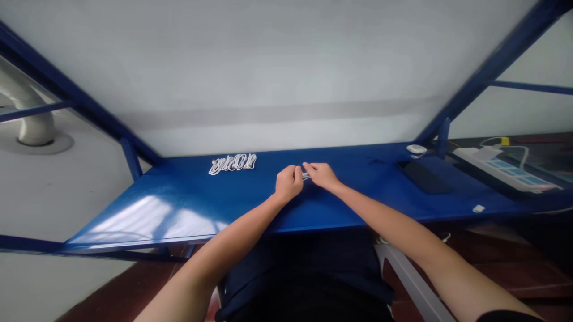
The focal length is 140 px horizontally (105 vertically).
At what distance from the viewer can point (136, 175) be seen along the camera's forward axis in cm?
54.1

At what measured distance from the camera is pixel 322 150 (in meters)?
0.607

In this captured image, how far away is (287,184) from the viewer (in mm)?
346

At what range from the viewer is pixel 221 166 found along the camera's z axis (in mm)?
531

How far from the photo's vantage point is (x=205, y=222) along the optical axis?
78.3 centimetres

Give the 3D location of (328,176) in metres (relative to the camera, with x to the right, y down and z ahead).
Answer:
(0.097, 0.052, 0.369)

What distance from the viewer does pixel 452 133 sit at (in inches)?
34.88

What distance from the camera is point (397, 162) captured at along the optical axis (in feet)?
1.765

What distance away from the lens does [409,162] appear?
534mm

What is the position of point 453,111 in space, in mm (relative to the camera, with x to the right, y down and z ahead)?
(599, -239, 532)

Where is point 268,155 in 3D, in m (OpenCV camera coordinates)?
(-0.095, -0.032, 0.590)

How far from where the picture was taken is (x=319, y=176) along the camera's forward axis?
1.203 feet
